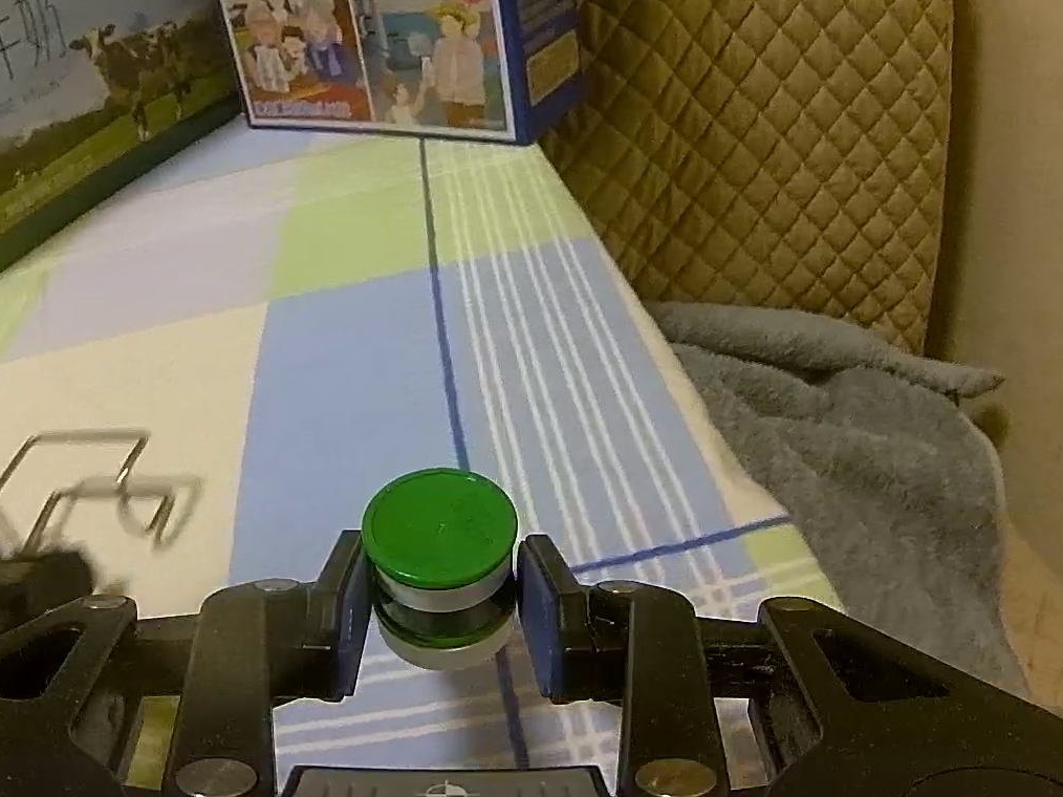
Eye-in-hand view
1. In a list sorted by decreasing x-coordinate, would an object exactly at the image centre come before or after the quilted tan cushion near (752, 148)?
after
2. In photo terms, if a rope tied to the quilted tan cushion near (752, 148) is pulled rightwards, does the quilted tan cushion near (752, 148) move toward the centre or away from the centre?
away from the centre
